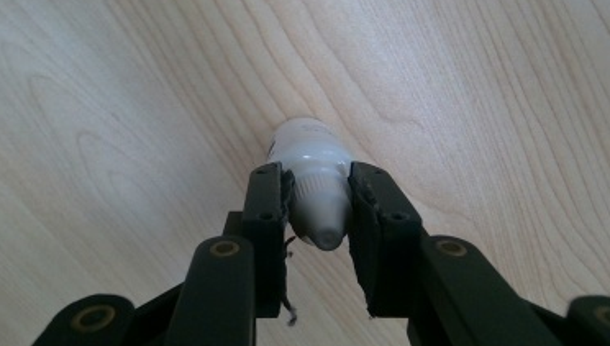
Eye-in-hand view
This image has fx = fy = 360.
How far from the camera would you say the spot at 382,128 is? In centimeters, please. 15.6 centimeters
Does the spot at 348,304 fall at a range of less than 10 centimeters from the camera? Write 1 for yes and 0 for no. 0
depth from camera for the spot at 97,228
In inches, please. 6.5 inches
